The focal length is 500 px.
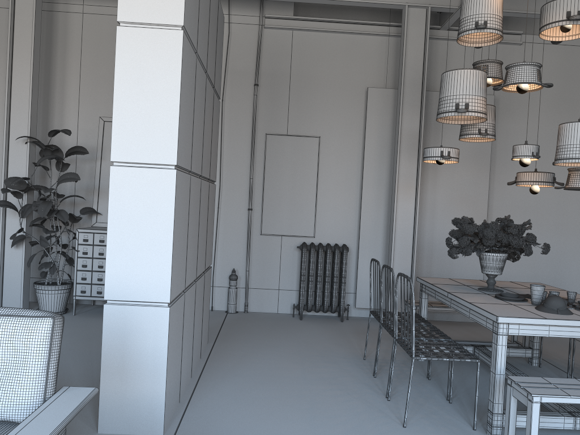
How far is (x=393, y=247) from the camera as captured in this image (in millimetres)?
5981

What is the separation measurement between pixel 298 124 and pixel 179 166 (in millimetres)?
3719

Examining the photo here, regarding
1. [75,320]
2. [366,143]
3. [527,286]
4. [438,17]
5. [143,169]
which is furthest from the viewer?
[438,17]

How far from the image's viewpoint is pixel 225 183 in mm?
6587

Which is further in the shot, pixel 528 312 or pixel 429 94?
pixel 429 94

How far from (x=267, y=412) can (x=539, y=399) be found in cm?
171

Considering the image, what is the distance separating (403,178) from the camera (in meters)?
6.03

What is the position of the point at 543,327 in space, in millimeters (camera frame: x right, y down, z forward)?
(1614, 701, 3198)

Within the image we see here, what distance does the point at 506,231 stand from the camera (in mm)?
3995

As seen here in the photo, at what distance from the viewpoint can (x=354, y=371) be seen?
4408 mm

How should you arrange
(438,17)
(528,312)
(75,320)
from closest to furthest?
(528,312) < (75,320) < (438,17)

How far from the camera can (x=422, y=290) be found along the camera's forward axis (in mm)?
4795

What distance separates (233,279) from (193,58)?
11.9 ft

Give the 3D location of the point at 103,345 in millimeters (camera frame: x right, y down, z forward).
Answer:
(-1107, 758, 2980)

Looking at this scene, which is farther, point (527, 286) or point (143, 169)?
point (527, 286)

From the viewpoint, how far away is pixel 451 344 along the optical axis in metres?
3.69

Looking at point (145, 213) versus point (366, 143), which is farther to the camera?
point (366, 143)

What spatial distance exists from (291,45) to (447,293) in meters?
4.01

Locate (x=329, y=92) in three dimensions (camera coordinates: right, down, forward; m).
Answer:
(0.53, -1.64, 6.61)

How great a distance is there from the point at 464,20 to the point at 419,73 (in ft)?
7.01

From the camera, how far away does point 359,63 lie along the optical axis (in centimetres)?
661

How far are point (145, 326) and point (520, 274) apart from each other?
545 centimetres

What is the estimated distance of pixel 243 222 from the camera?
21.7ft
